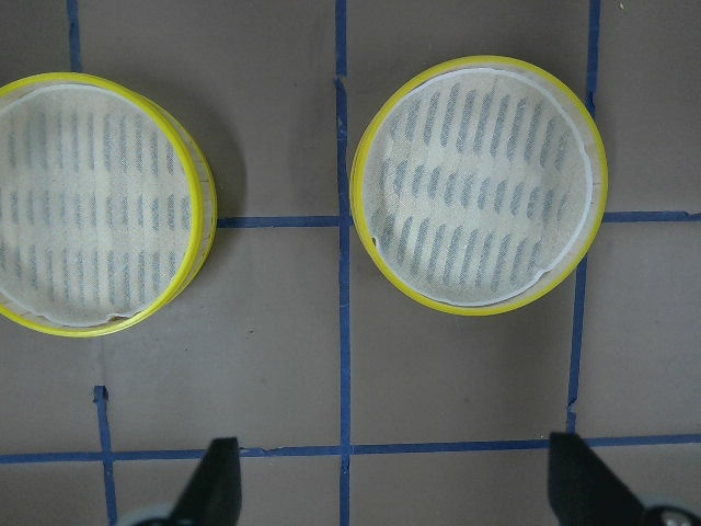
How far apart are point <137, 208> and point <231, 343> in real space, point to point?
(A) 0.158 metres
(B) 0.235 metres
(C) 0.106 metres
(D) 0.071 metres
A
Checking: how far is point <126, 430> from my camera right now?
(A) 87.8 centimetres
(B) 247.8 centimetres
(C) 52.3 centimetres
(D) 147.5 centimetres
C
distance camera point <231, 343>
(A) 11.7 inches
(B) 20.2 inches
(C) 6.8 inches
B
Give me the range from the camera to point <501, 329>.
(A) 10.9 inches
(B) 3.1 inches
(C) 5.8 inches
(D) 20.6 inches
D
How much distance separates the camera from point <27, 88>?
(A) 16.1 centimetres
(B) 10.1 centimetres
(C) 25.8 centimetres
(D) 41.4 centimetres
D
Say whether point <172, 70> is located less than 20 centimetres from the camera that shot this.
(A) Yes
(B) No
B
